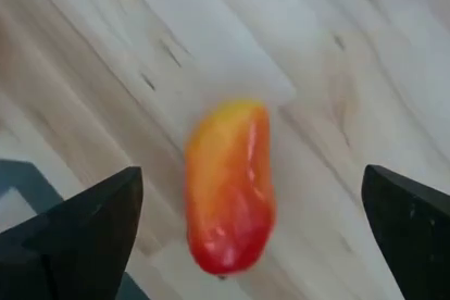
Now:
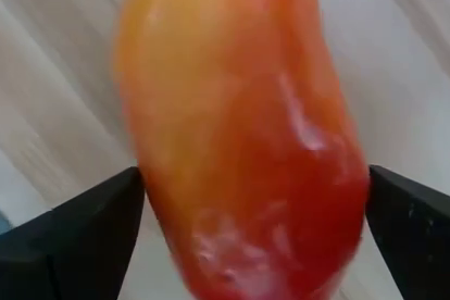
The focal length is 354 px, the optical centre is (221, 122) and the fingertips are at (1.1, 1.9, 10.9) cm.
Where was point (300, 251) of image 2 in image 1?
[246, 244]
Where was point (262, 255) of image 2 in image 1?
[231, 244]
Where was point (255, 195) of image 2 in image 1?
[232, 212]
